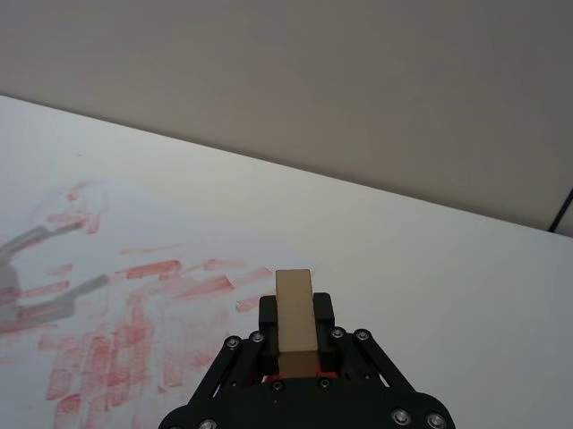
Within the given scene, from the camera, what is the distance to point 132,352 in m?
0.219

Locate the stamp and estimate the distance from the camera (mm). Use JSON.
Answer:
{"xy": [295, 316], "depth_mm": 154}

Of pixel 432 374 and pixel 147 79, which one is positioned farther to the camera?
pixel 147 79

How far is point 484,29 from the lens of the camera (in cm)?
27.6

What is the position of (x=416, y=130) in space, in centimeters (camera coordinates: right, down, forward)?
(12.2, -8.0, 33.2)

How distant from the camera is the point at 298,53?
0.342 metres

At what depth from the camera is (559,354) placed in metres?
0.220

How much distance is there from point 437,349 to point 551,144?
20.9 centimetres

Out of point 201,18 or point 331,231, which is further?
point 201,18

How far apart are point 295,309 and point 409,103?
0.810ft

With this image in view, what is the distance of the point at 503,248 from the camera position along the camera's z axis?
28.8cm

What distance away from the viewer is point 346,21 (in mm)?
311

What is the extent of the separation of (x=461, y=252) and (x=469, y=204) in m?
0.081

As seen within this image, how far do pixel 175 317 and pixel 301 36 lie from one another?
10.77 inches

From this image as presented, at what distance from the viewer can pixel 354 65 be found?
0.326m

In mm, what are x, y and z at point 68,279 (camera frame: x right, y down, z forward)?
(-168, 50, 267)

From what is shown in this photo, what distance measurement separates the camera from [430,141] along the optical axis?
1.090ft

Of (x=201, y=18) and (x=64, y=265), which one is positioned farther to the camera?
(x=201, y=18)
